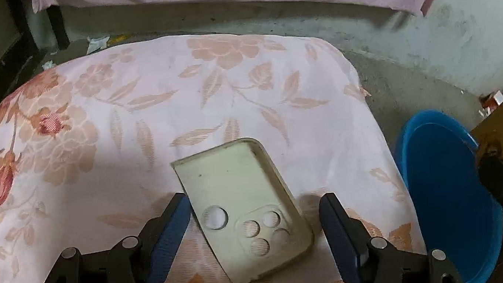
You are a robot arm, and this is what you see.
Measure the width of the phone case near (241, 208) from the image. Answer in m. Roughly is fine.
Around 0.05 m across.
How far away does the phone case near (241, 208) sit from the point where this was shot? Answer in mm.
The depth is 115 mm.
